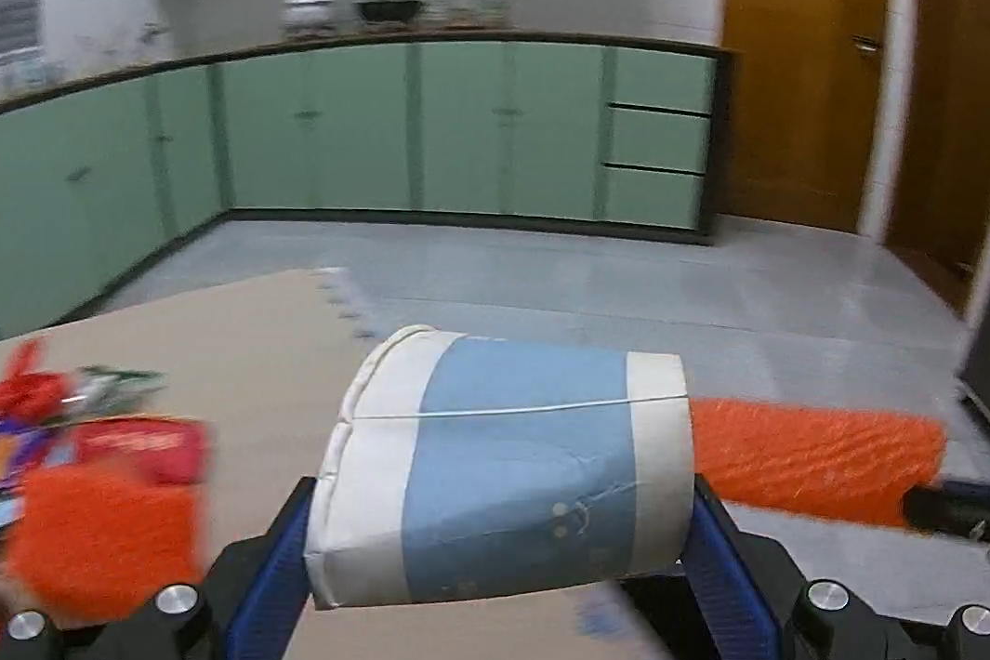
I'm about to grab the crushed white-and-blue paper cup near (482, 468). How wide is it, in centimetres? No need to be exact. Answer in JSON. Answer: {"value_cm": 7}
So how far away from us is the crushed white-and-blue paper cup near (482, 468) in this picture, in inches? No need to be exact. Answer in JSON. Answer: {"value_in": 4}
